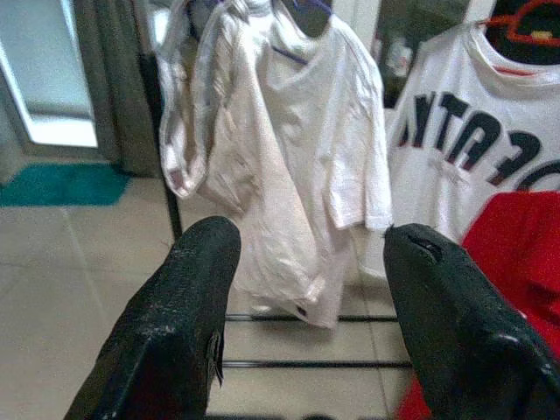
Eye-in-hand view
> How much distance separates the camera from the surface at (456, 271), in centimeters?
around 7.1 centimeters
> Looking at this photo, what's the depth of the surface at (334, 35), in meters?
around 0.469 meters
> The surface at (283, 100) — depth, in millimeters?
around 550 millimeters
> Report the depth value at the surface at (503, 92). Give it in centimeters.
around 58.9 centimeters
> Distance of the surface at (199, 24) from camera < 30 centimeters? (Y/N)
N
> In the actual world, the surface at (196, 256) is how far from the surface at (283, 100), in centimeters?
around 50.9 centimeters
